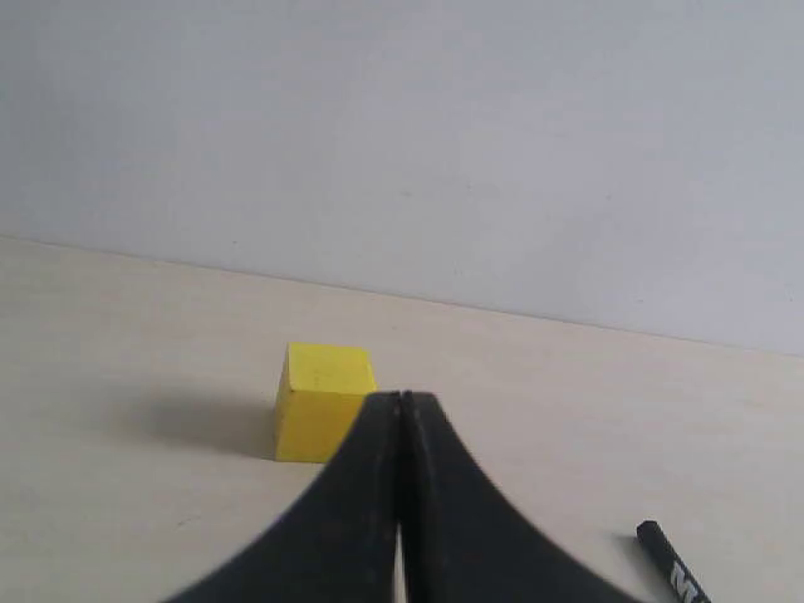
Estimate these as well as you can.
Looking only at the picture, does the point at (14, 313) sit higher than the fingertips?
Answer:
yep
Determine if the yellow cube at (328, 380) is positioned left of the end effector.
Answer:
yep
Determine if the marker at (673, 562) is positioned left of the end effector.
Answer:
nope
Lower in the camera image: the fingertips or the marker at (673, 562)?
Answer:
the marker at (673, 562)
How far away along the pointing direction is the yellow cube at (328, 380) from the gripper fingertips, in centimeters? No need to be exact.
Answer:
27 cm
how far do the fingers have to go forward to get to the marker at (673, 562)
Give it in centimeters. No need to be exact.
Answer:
21 cm
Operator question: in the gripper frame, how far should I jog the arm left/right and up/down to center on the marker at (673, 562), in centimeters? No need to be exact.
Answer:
right by 18 cm, down by 24 cm
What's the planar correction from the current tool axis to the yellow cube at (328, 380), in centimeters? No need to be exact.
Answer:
left by 5 cm, down by 14 cm
